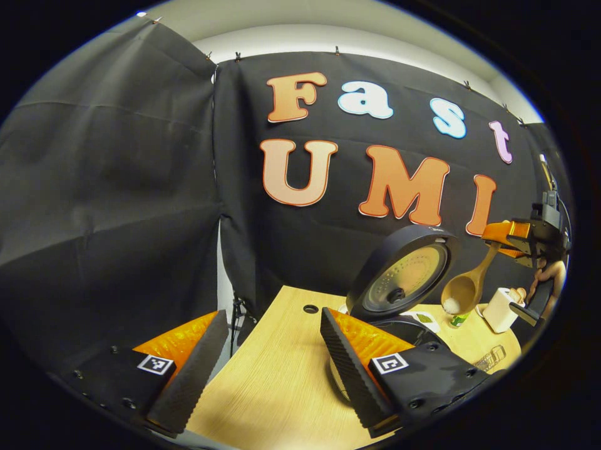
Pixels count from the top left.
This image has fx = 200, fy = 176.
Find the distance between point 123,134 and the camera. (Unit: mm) approximately 339 mm
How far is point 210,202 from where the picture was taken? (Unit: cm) approximately 84.7 cm
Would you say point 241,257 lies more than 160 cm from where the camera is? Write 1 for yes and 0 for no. 0
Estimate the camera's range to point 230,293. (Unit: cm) approximately 106.5 cm
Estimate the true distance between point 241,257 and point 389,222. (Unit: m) approximately 0.749 m
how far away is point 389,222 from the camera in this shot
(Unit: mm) approximately 735 mm
